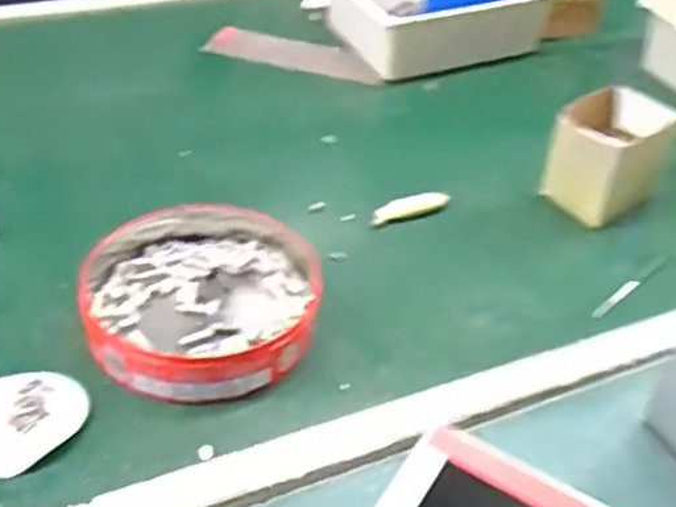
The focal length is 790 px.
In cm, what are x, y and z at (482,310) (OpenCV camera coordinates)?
(16.6, 6.5, 90.2)

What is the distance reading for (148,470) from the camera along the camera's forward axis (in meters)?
0.733

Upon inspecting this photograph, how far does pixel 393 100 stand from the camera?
124.0cm

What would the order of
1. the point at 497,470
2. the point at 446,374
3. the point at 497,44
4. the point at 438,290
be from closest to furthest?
1. the point at 497,470
2. the point at 446,374
3. the point at 438,290
4. the point at 497,44

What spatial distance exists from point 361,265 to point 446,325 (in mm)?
140

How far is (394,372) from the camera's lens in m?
0.841

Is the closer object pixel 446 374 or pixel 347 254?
pixel 446 374

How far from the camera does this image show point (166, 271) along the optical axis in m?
0.925

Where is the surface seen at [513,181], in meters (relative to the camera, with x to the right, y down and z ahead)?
(0.252, -0.104, 1.134)

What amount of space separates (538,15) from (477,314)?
594mm

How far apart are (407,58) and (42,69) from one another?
25.11 inches

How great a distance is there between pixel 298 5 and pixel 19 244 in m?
0.656

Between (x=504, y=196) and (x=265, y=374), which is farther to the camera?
(x=504, y=196)

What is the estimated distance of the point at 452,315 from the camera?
90.0 cm

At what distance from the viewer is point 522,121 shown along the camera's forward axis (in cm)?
118.1

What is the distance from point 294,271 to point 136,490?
0.309m

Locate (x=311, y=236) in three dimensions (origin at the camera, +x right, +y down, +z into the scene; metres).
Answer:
(-0.033, -0.022, 1.001)

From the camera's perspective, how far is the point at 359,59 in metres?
1.360

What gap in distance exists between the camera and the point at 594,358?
842mm

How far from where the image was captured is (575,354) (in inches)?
33.47

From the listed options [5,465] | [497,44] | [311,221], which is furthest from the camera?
[497,44]

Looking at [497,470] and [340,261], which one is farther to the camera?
[340,261]

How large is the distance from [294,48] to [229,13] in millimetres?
122
